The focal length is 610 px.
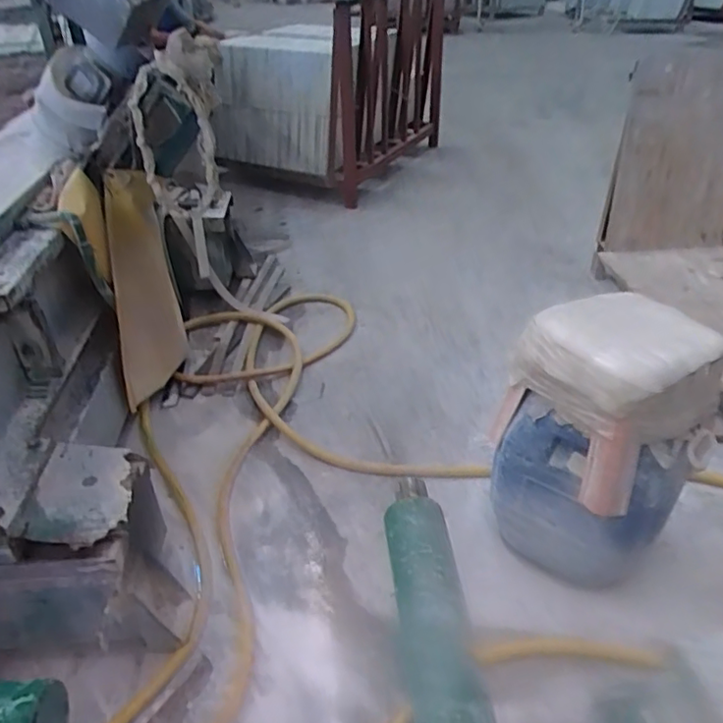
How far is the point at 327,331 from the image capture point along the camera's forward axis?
2302mm

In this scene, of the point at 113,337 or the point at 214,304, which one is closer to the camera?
the point at 113,337

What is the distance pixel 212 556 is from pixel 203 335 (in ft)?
3.172

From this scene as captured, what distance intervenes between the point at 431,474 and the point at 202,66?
1.198 metres

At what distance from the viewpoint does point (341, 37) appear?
2430 millimetres

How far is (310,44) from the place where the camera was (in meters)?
2.542

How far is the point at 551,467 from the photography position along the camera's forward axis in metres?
1.316

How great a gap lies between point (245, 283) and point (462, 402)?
3.446 feet

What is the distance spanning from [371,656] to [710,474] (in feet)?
3.563

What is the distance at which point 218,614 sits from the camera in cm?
140.8

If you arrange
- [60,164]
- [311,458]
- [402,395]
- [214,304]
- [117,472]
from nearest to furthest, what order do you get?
[117,472] < [60,164] < [311,458] < [402,395] < [214,304]

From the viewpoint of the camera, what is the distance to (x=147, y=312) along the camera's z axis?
177.8 centimetres

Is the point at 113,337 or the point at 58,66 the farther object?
the point at 113,337

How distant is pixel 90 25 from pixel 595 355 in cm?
138.7

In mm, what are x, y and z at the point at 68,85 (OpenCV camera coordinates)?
(-710, -668, 1467)

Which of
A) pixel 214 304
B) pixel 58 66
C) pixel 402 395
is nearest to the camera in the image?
pixel 58 66

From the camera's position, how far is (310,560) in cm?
155.4

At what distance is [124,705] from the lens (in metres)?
1.243

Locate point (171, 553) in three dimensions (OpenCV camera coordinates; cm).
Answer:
(-47.2, 47.7, 150.4)

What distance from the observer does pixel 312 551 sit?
1.569 metres

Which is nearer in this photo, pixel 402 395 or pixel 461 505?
pixel 461 505

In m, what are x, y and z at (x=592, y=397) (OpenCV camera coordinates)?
(0.439, 0.068, 1.148)

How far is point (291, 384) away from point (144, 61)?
1.029m
